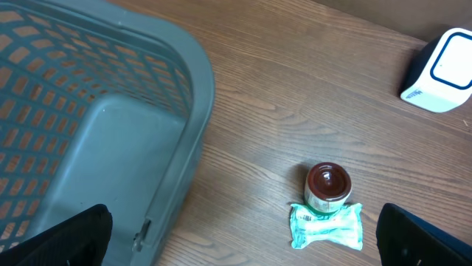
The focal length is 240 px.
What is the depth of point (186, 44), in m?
0.200
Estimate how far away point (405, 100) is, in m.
0.470
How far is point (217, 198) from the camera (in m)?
0.449
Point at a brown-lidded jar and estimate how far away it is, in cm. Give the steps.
Pixel: (328, 185)
Edge pixels: (315, 210), (338, 165)
Apparent size = √((338 − 315)² + (210 − 165)²) = 51 px
Physical size ≈ 8.3 cm
Depth = focal length × physical size ÷ apparent size = 240 × 8.3 ÷ 51 = 39.1 cm
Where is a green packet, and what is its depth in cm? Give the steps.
Pixel: (336, 227)
Edge pixels: (290, 226), (361, 226)
Apparent size = 361 − 290 = 71 px
Physical size ≈ 11.9 cm
Depth = focal length × physical size ÷ apparent size = 240 × 11.9 ÷ 71 = 40.2 cm
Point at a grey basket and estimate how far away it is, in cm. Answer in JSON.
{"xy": [107, 85], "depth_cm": 42.1}
